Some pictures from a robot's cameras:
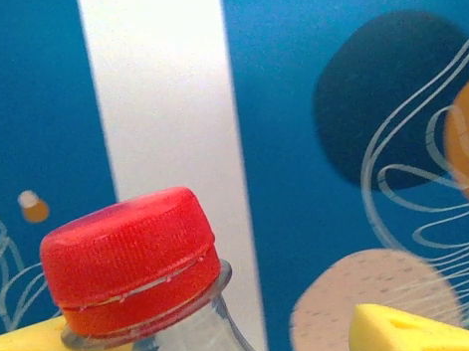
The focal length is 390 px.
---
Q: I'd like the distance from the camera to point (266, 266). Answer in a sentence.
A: Point (266, 266) appears at a camera distance of 38.8 cm.
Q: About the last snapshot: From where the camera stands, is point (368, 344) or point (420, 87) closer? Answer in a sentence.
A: In the depth comparison of point (368, 344) and point (420, 87), the closer one is point (368, 344).
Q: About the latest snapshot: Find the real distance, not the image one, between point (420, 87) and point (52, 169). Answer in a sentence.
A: The real-world distance between point (420, 87) and point (52, 169) is approximately 34.9 cm.
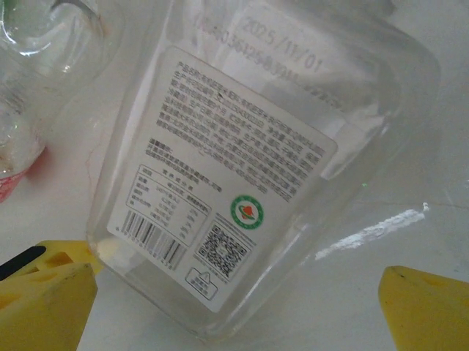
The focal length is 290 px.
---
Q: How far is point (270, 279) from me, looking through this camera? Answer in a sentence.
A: In camera coordinates, point (270, 279) has a depth of 17.0 cm.
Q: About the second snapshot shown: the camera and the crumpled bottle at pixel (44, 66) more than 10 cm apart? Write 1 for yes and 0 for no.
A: 1
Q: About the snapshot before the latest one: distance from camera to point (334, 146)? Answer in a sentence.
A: Measured from the camera, point (334, 146) is 36.1 cm away.
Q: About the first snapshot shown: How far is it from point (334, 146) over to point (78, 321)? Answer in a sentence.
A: The actual distance between point (334, 146) and point (78, 321) is close to 31.9 cm.
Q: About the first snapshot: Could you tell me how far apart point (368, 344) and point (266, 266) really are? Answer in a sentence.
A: The estimated distance from point (266, 266) to point (368, 344) is 31.1 cm.
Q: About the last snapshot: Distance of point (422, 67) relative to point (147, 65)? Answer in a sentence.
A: The actual distance between point (147, 65) and point (422, 67) is close to 12.6 cm.
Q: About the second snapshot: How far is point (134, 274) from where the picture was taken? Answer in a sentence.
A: From where the picture was taken, point (134, 274) is about 13.9 cm away.
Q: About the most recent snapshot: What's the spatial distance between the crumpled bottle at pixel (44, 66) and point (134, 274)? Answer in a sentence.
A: From the crumpled bottle at pixel (44, 66) to point (134, 274) it is 14.0 cm.
